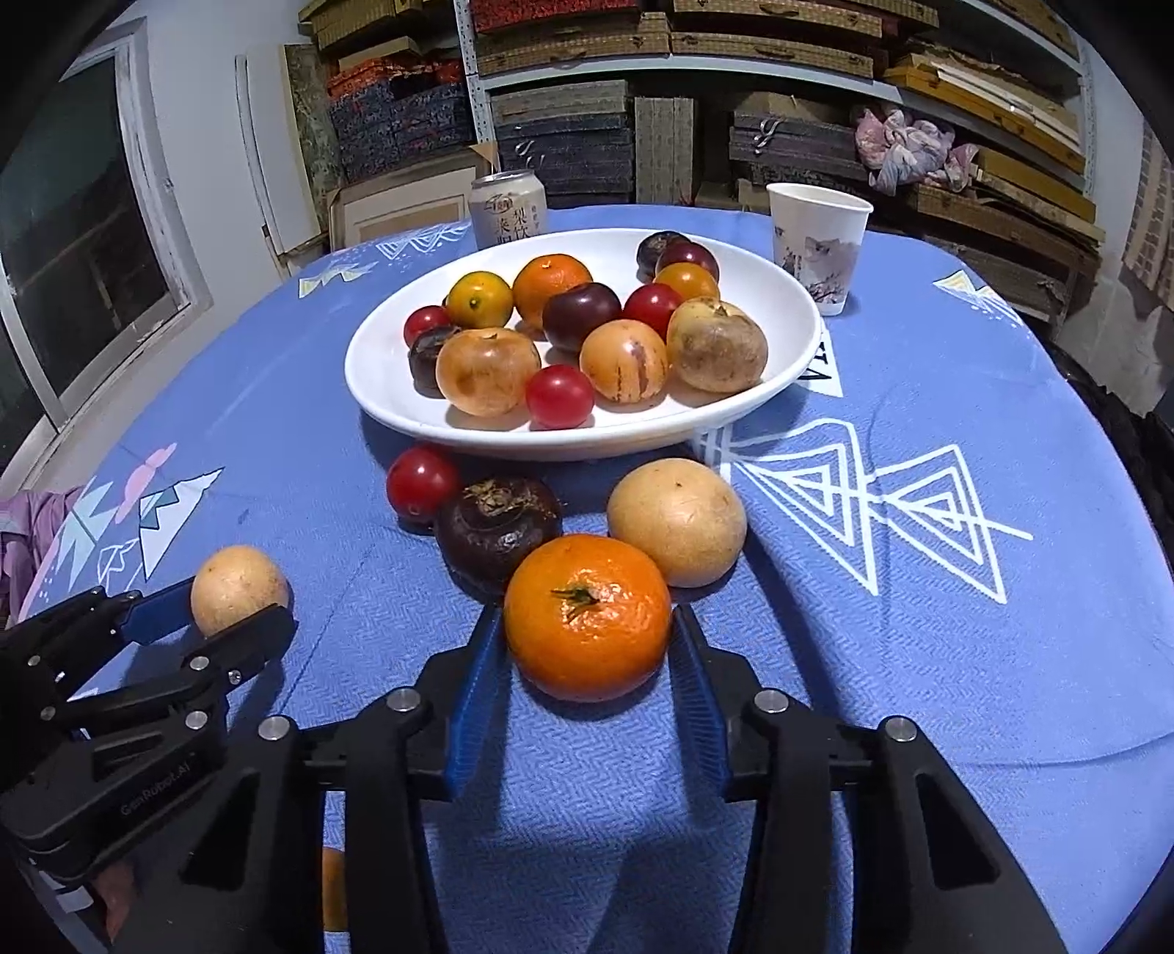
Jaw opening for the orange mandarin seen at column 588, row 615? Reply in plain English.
The estimated width of the orange mandarin seen at column 588, row 615 is 0.042 m.

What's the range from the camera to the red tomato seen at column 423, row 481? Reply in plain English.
The camera depth at the red tomato seen at column 423, row 481 is 0.153 m.

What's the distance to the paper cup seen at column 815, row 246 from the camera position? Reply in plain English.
The paper cup seen at column 815, row 246 sits 0.223 m from the camera.

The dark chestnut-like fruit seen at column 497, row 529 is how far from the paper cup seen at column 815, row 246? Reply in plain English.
The Euclidean distance from the paper cup seen at column 815, row 246 to the dark chestnut-like fruit seen at column 497, row 529 measures 0.252 m.

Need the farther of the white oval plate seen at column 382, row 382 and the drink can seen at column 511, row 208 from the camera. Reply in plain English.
From the camera's viewpoint, the farther of the white oval plate seen at column 382, row 382 and the drink can seen at column 511, row 208 is the drink can.

